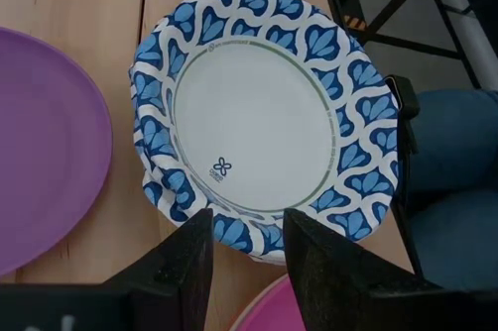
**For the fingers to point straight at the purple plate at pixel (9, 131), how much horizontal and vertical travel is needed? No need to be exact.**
Shift 18 centimeters left and 0 centimeters up.

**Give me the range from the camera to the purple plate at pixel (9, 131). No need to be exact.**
That's 25 centimeters.

